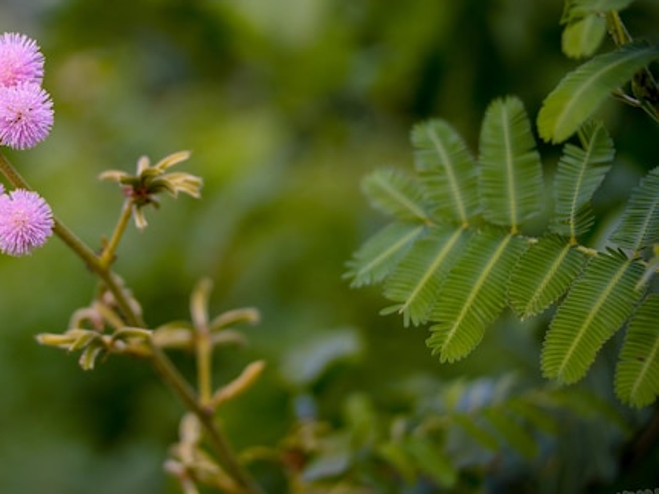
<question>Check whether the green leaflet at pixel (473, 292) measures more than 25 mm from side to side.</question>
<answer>nope</answer>
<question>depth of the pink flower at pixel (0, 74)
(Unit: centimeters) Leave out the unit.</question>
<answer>26.9</answer>
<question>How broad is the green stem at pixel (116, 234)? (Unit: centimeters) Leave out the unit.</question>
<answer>0.2</answer>
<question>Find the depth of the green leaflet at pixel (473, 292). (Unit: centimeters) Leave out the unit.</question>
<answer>28.2</answer>
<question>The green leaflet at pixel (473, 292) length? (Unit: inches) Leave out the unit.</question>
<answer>1.1</answer>
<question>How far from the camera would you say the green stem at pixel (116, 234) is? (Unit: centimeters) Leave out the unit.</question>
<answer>28.6</answer>
